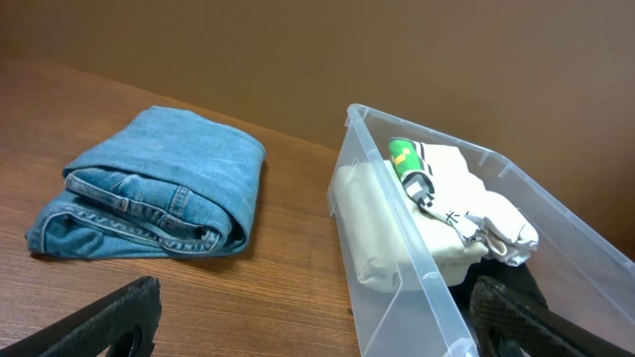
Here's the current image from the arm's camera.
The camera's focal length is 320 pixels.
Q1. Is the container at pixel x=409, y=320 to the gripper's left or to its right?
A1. Right

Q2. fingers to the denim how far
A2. 23.6 cm

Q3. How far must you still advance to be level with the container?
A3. 8.2 cm

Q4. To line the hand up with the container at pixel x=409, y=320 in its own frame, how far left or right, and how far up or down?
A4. Right: 6.1 cm; down: 10.9 cm

